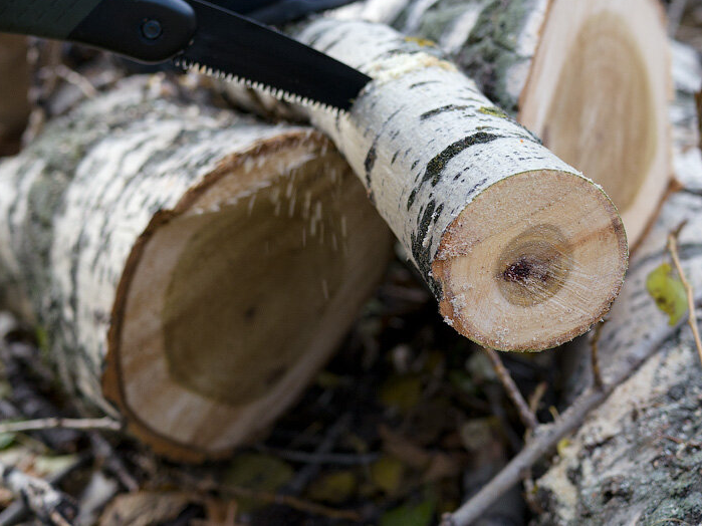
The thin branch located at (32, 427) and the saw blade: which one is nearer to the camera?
the saw blade
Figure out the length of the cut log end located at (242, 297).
about 23.6 centimeters
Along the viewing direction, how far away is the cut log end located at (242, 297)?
about 57.7 centimeters
